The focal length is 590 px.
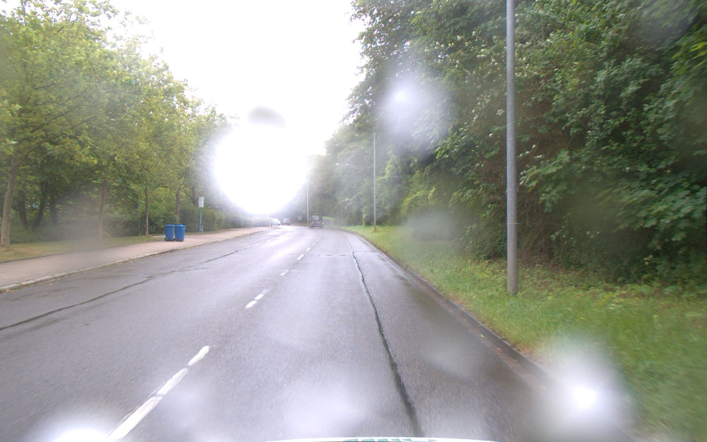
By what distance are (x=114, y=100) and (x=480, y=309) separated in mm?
19158

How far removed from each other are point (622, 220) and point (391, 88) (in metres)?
13.7

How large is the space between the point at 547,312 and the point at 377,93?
44.9 ft

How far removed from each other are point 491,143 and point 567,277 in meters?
3.17

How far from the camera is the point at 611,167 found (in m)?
9.23

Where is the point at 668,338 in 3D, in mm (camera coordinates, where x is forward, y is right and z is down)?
(5533, 2881, 1072)

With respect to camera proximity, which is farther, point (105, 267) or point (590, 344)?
point (105, 267)

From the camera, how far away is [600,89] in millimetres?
9032

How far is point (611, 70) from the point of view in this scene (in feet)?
29.1

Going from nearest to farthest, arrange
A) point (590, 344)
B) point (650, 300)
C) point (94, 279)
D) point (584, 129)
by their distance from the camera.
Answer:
point (590, 344)
point (650, 300)
point (584, 129)
point (94, 279)

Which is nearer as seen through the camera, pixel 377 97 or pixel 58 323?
pixel 58 323

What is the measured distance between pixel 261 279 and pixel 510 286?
6352mm

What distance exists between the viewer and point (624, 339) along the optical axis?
579 centimetres

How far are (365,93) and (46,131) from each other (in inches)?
582

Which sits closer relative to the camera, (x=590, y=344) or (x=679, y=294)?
(x=590, y=344)

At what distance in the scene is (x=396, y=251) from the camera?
2172 cm

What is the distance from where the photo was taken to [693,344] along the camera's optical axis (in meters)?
5.37

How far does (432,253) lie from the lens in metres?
18.1

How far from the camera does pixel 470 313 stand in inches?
364

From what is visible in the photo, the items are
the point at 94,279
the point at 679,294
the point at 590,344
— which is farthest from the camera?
the point at 94,279

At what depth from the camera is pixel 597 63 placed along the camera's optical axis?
31.0 ft

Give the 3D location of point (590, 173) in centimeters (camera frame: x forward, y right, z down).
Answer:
(974, 379, -68)

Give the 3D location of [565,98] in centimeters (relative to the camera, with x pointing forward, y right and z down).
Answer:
(949, 329, -180)
